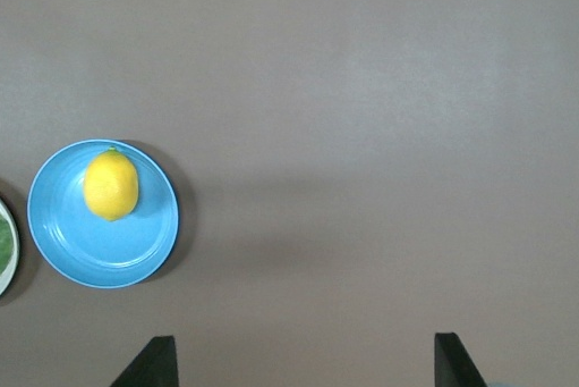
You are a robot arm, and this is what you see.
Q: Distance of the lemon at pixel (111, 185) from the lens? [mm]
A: About 528 mm.
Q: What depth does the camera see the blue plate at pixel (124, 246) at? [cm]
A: I'd estimate 58.7 cm.
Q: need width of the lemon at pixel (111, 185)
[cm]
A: Something like 7.3 cm.
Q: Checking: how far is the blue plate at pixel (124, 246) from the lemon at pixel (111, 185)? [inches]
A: Just about 4.1 in.
